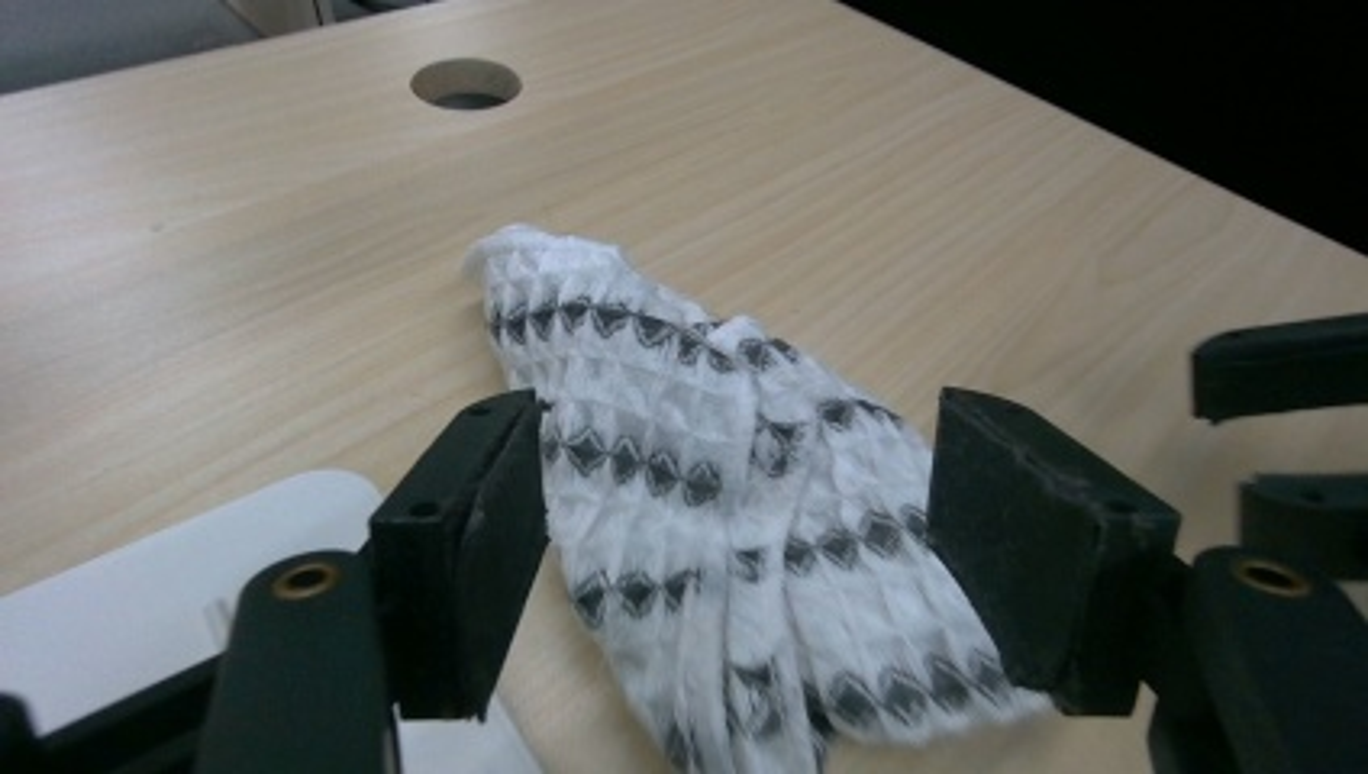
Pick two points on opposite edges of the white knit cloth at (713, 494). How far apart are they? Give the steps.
Physical size ≈ 9.1 cm
Endpoints: (565, 563), (891, 413)
Size in the image = √((891 - 565)² + (563 - 413)²) = 359 px
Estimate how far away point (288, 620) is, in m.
0.062
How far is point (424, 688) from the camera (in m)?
0.071
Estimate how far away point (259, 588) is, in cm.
6.6
